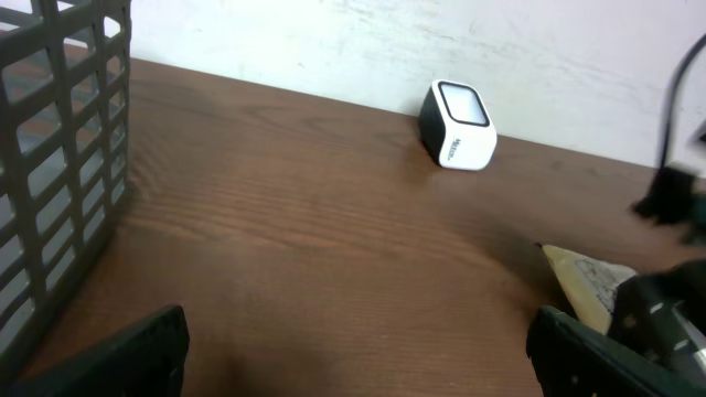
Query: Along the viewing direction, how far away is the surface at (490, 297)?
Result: Depth: 0.340 metres.
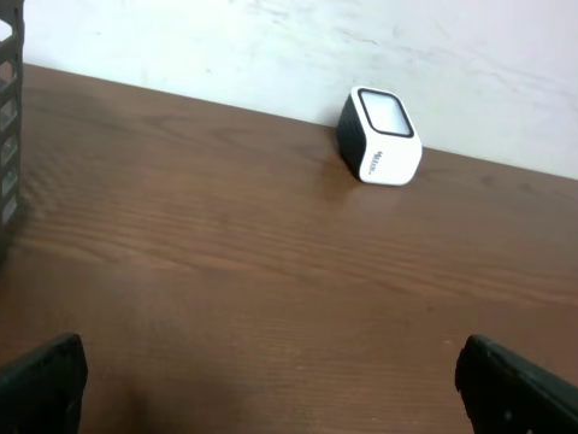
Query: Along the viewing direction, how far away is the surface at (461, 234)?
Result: Depth: 0.492 metres.
